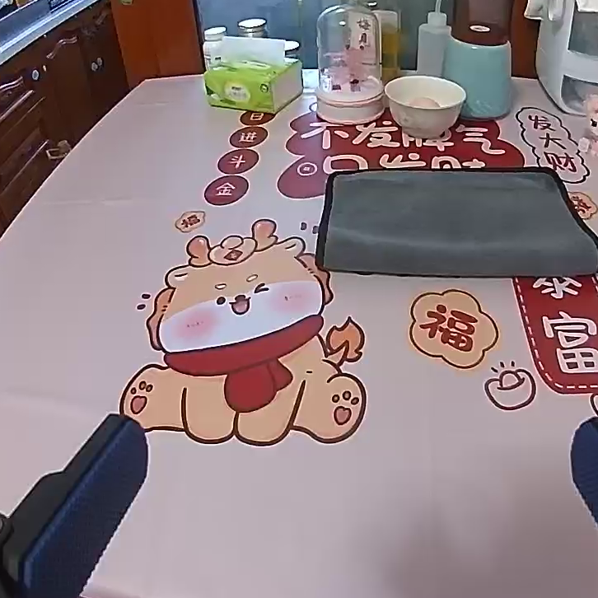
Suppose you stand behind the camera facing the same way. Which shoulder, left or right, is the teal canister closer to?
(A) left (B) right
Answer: B
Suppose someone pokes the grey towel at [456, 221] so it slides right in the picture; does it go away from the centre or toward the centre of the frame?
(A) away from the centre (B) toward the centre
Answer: A
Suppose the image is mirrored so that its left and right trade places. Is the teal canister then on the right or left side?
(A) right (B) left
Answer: B
